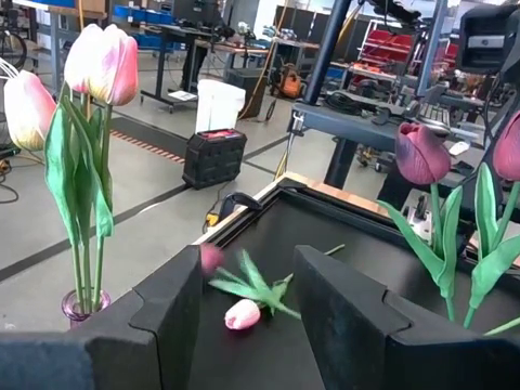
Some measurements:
> If the robot shifts sideways to the camera's left, does it go away from or toward the green leaf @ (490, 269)?
Away from
> Suppose the picture is shown in a mirror. Does the green leaf then appear on the left?
Yes
